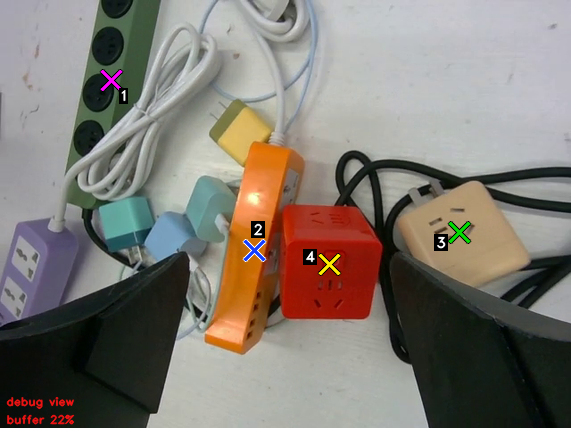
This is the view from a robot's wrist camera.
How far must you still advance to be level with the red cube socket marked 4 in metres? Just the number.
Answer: 0.034
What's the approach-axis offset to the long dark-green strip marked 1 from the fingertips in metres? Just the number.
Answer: 0.227
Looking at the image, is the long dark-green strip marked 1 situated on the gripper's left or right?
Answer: left
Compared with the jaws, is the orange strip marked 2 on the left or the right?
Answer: left
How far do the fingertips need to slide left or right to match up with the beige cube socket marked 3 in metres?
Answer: right by 0.101
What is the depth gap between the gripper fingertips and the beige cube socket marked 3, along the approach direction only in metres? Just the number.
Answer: 0.046
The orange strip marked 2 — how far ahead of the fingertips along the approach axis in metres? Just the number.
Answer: 0.063
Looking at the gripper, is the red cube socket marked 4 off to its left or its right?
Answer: right
